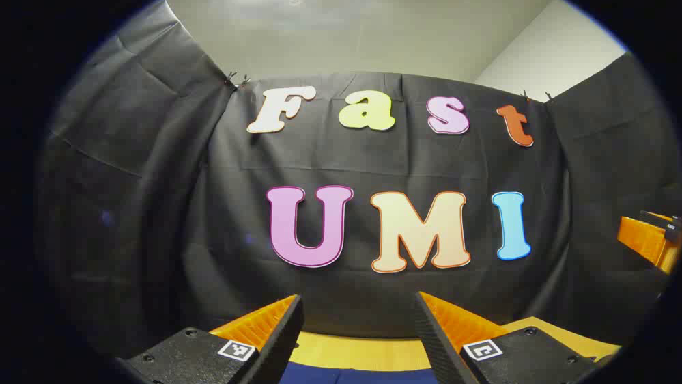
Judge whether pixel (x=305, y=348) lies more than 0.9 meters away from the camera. nope
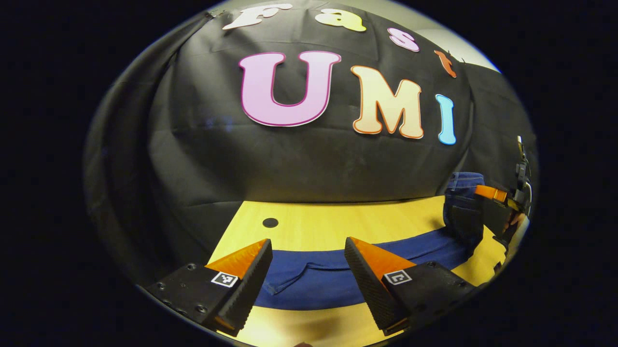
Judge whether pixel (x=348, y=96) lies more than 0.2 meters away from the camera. yep
